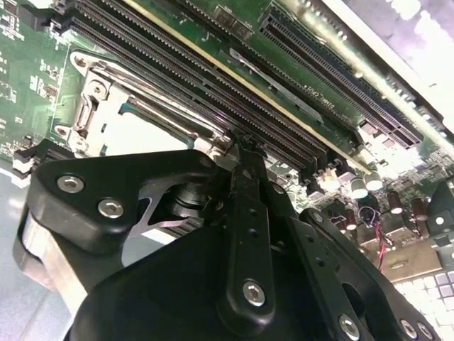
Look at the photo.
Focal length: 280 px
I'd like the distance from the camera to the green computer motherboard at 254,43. 11.6 cm
